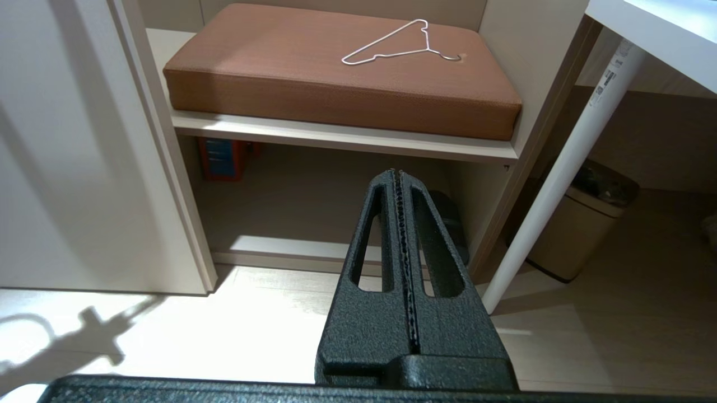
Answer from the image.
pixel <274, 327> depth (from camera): 32.9 in
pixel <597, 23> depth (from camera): 20.2 in
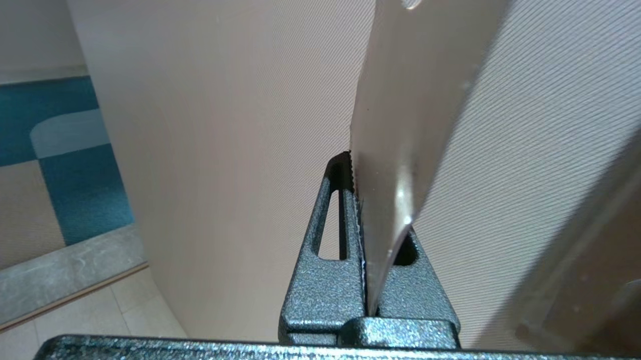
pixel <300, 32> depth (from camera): 7.3 in
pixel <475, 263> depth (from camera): 6.0 in
